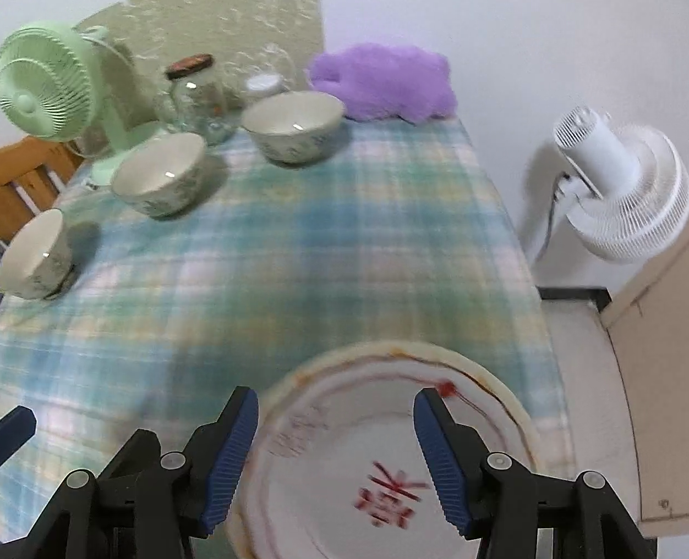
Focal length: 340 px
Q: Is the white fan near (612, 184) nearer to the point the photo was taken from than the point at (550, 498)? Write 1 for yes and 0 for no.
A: 0
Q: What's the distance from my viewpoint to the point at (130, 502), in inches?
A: The point at (130, 502) sits about 2.3 in away.
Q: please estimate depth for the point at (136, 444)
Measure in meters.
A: I'd say 0.100 m.
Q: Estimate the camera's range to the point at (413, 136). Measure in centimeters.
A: About 45.2 cm.
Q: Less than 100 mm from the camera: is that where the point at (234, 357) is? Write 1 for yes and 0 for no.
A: 0
